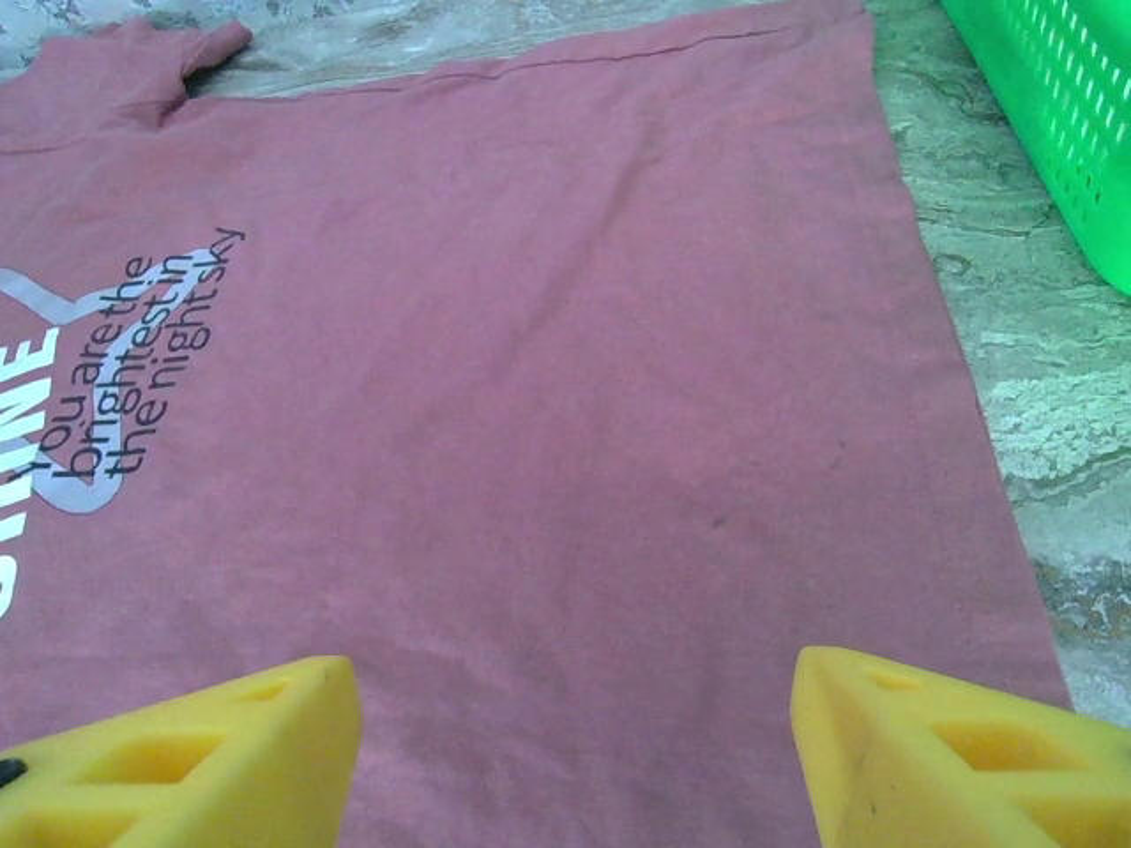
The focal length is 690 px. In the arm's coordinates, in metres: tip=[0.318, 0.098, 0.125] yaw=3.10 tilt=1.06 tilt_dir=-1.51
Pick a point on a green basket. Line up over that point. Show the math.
Green basket: pixel (1054, 57)
Spot straight below the gripper: (649, 787)
Offset right in the image ≈ 0.159 m
Offset up in the image ≈ 0.209 m
Image right, in the arm's axes = (cos(yaw), sin(yaw)) = (cos(3.10), sin(3.10)) = (-0.999, 0.042)
Image up, in the arm's axes = (-sin(yaw), cos(yaw)) = (-0.042, -0.999)
Move = offset right * image right + offset up * image up = 0.159 * (-0.999, 0.042) + 0.209 * (-0.042, -0.999) = (-0.168, -0.202) m
Target = tip + move = (0.318, 0.098) + (-0.168, -0.202) = (0.150, -0.104) m
Distance to move = sqrt((-0.168)^2 + (-0.202)^2) = 0.263 m
Lined up to begin with (within 0.02 m)? 0.263 >= 0.02, so no
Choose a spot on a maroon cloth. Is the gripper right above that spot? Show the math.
Maroon cloth: pixel (532, 384)
Spot straight below the gripper: (649, 787)
Offset right in the image ≈ -0.032 m
Offset up in the image ≈ 0.135 m
Image right, in the arm's axes = (cos(yaw), sin(yaw)) = (cos(3.10), sin(3.10)) = (-0.999, 0.042)
Image up, in the arm's axes = (-sin(yaw), cos(yaw)) = (-0.042, -0.999)
Move = offset right * image right + offset up * image up = -0.032 * (-0.999, 0.042) + 0.135 * (-0.042, -0.999) = (0.026, -0.136) m
Target = tip + move = (0.318, 0.098) + (0.026, -0.136) = (0.344, -0.038) m
Distance to move = sqrt(0.026^2 + (-0.136)^2) = 0.138 m
Lined up (within 0.02 m)? 0.138 >= 0.02, so no
